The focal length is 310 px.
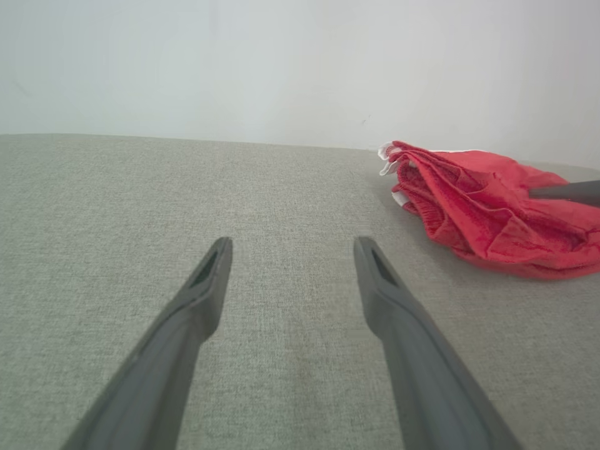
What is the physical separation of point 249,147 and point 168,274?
8.73 inches

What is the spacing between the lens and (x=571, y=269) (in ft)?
0.777

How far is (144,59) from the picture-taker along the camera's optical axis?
476 millimetres

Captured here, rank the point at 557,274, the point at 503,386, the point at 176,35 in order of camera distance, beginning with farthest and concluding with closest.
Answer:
the point at 176,35
the point at 557,274
the point at 503,386

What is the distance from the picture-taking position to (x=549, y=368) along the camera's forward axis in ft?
0.586

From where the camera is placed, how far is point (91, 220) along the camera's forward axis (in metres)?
0.227

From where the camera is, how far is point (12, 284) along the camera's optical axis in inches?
6.83

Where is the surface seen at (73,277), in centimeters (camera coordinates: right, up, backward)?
(-14.4, -3.3, -18.2)

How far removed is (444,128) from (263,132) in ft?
1.182

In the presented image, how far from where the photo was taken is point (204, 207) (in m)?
0.253

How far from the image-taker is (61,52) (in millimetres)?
451

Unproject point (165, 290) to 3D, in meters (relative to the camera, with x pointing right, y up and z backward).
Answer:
(-0.083, -0.041, -0.183)

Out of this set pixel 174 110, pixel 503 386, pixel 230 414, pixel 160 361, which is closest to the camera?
pixel 160 361

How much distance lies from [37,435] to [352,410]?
5.75 inches

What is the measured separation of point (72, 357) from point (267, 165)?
0.246 meters

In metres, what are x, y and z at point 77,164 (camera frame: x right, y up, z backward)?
(-0.228, 0.063, -0.299)

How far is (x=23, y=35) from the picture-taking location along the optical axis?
430 mm

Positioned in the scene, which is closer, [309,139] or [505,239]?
[505,239]

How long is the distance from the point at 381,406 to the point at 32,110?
2.204 feet

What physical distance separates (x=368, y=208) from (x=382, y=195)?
35 mm

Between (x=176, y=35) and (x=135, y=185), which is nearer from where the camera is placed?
(x=135, y=185)

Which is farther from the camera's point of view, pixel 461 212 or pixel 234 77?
pixel 234 77

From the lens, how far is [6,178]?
0.883 ft
